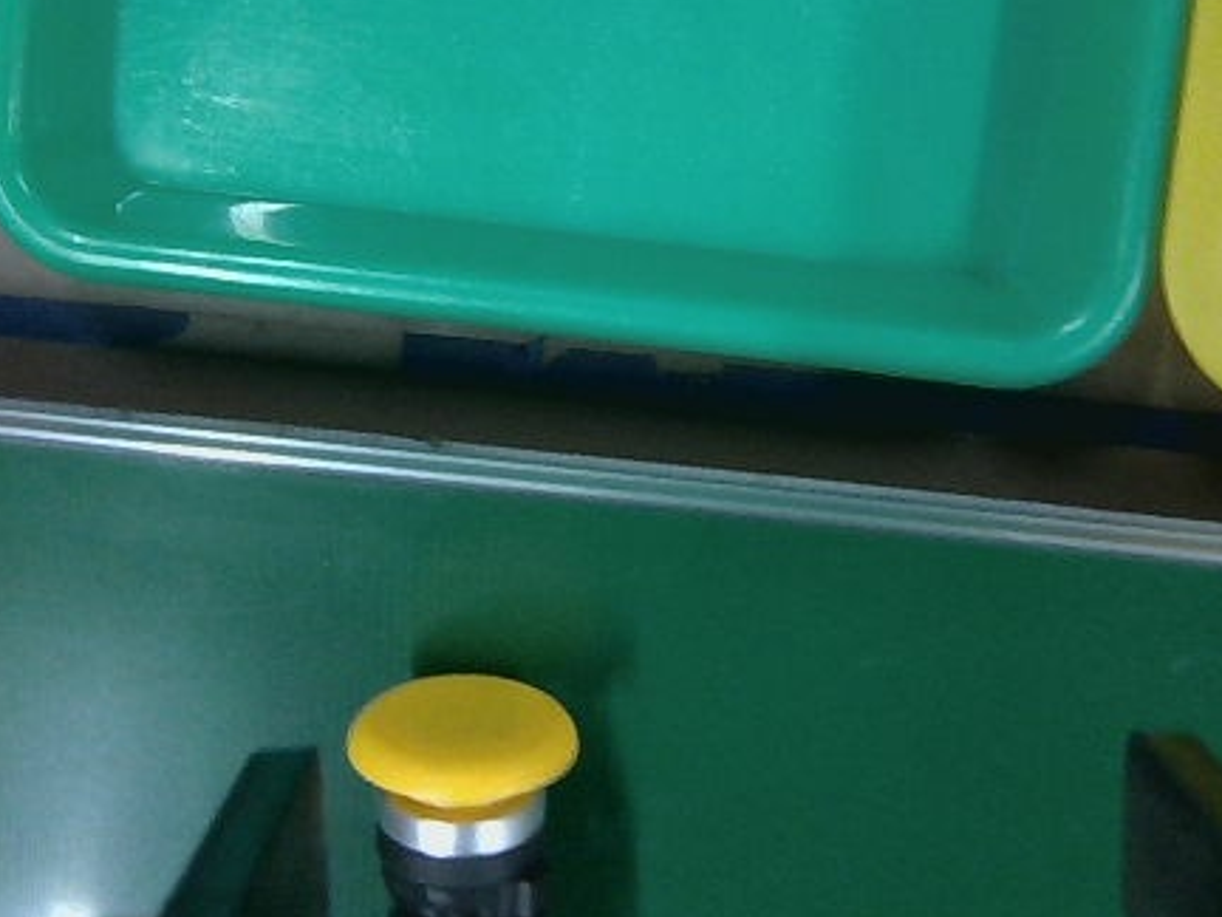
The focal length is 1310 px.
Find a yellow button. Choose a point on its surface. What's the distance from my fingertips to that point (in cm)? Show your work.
Where the fingertips would meet: at (716, 778), depth ≈ 16.0 cm
Yellow button: at (456, 745), depth ≈ 22.3 cm
Ahead = object depth - fingertip depth = 22.3 - 16.0 = 6.3 cm
Right of the fingertips ≈ -4.0 cm
Down from the fingertips ≈ 1.8 cm
Total distance = √(ahead² + right² + down²) = √(6.3² + (-4.0)² + 1.8²) = 7.7 cm
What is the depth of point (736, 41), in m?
0.292
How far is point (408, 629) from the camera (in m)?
0.242
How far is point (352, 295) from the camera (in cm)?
27.7
